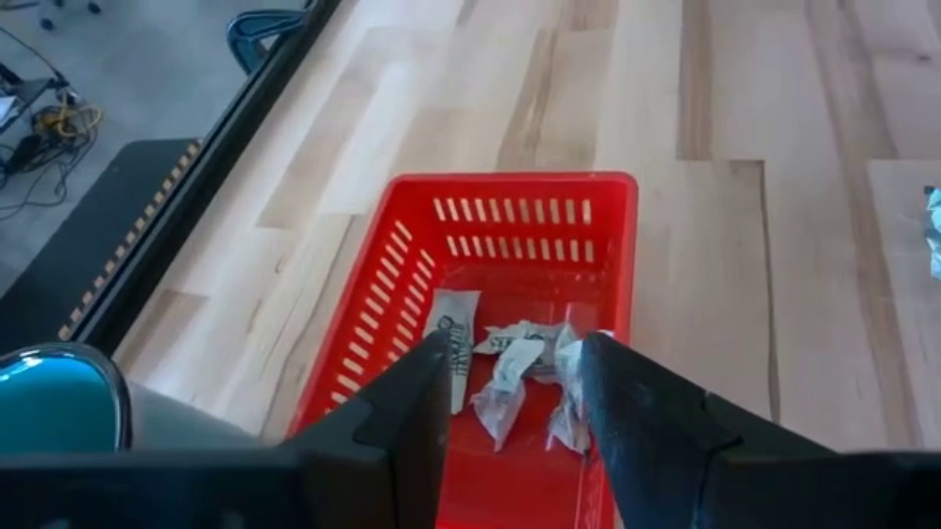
lateral correction for the red basket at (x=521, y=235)	right by 0.5 inches
remaining TCP advance to the red basket	5.0 inches
